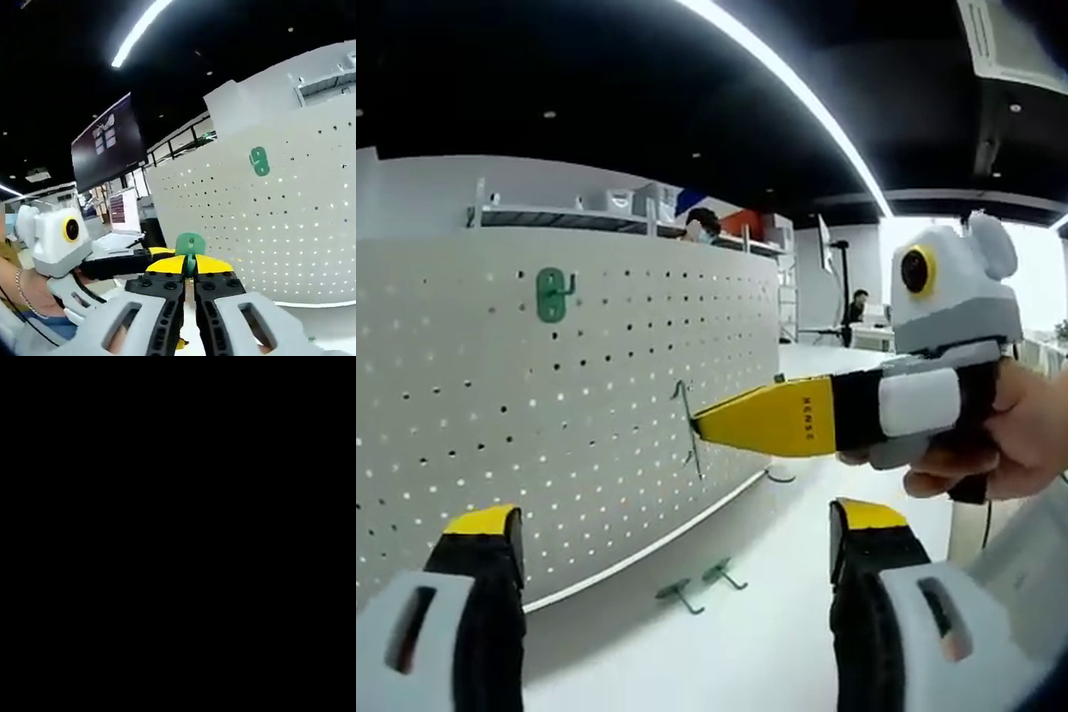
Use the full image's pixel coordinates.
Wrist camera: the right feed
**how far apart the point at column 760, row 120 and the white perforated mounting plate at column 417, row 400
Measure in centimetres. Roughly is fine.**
~336 centimeters

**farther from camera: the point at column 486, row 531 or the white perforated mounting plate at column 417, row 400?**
The white perforated mounting plate at column 417, row 400

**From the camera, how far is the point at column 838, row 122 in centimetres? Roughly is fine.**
~207 centimeters

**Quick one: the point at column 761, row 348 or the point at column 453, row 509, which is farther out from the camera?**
The point at column 761, row 348

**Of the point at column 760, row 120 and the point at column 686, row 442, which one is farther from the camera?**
The point at column 760, row 120

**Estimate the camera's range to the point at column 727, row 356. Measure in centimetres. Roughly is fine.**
~42 centimeters

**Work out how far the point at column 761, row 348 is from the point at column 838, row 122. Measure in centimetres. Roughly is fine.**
~284 centimeters

